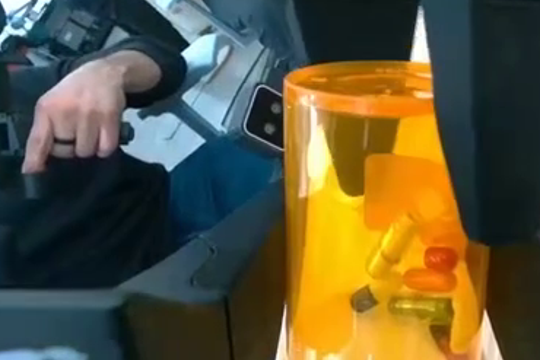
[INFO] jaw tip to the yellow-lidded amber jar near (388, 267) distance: 3.3 centimeters
